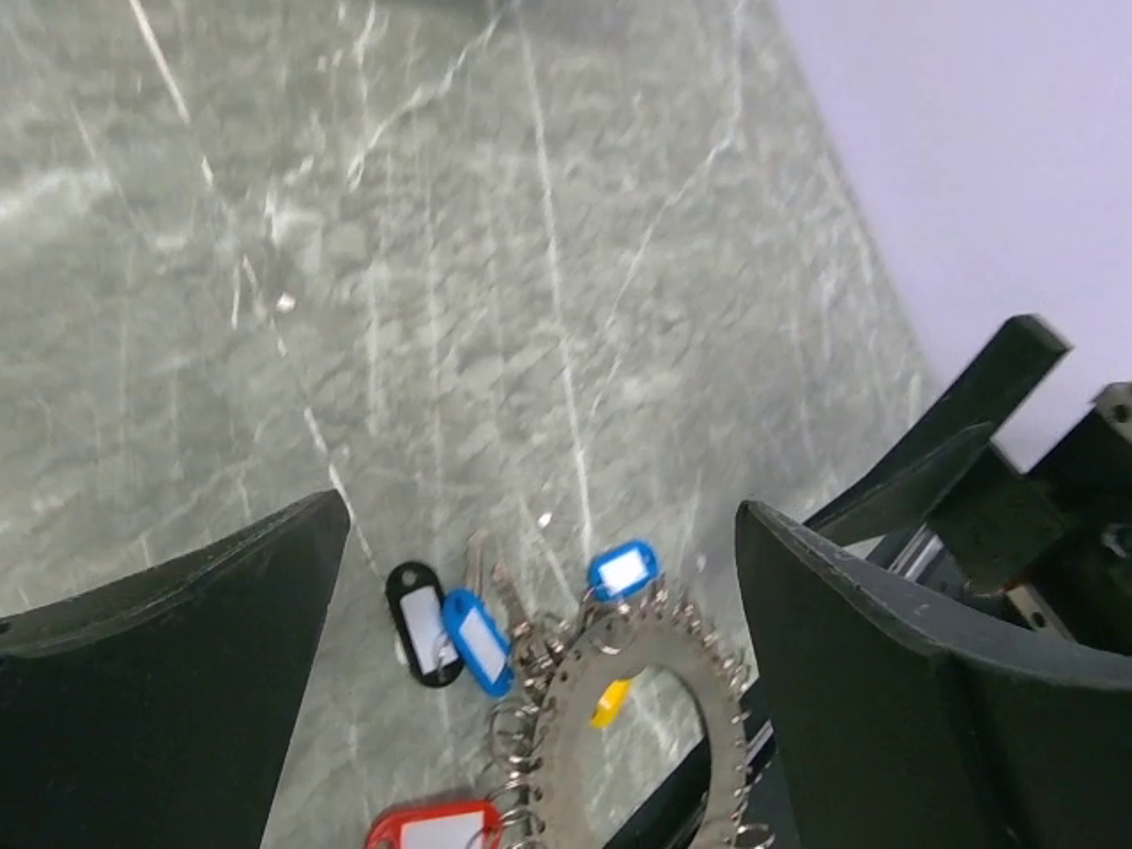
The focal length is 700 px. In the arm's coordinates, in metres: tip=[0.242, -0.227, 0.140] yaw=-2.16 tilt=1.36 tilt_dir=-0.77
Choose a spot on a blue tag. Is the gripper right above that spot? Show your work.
Blue tag: at (473, 632)
Spot straight below the gripper: (311, 591)
Error right in the image ≈ 0.061 m
Error up in the image ≈ -0.009 m
Image right, in the arm's axes = (cos(yaw), sin(yaw)) = (cos(-2.16), sin(-2.16)) = (-0.556, -0.831)
Image up, in the arm's axes = (-sin(yaw), cos(yaw)) = (0.831, -0.556)
Move = error right * image right + error up * image up = 0.061 * (-0.556, -0.831) + (-0.009) * (0.831, -0.556) = (-0.041, -0.046) m
Goal = tip + move = (0.242, -0.227) + (-0.041, -0.046) = (0.201, -0.273) m
Length of the move = sqrt((-0.041)^2 + (-0.046)^2) = 0.062 m
Lined up (within 0.02 m)? 0.062 >= 0.02, so no
